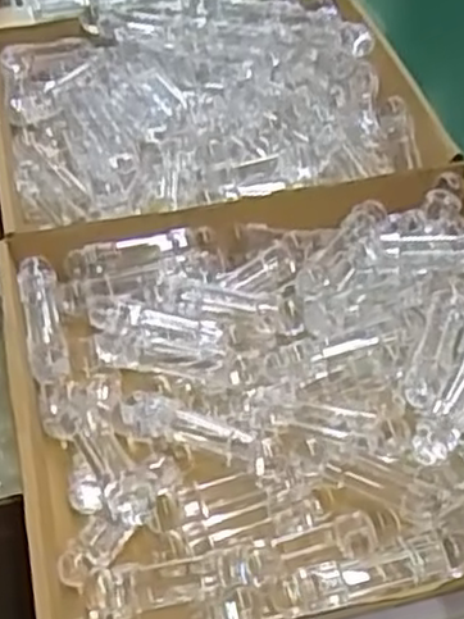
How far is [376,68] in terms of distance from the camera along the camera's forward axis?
2.307 feet

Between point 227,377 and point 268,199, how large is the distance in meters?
0.140

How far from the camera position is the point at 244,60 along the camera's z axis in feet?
2.275

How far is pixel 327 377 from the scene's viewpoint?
48.6cm

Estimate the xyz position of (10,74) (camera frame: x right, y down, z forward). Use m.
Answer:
(-0.167, -0.176, 0.698)

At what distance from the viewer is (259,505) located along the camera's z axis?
44.7 cm

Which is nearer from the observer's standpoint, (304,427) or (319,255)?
(304,427)

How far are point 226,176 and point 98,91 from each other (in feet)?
0.461

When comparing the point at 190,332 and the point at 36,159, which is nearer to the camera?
the point at 190,332

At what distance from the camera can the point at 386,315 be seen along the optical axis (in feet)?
1.669

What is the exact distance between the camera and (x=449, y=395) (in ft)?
1.509

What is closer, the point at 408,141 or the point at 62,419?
the point at 62,419

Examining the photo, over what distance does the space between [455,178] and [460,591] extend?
27.2 cm

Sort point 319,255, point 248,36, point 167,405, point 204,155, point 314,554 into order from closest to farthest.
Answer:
point 314,554 < point 167,405 < point 319,255 < point 204,155 < point 248,36

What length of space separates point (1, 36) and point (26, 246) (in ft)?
0.822

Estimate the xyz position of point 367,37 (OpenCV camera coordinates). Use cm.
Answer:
(10.5, -20.9, 70.5)

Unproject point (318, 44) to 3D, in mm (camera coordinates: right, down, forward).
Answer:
(70, -210, 727)

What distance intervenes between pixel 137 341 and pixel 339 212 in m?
0.168

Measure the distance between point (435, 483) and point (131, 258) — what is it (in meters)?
0.232

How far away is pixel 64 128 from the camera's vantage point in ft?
2.289

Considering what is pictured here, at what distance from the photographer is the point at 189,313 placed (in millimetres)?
525

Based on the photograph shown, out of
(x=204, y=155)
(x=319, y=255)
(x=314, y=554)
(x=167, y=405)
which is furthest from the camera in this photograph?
(x=204, y=155)

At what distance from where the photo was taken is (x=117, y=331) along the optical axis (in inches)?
20.38
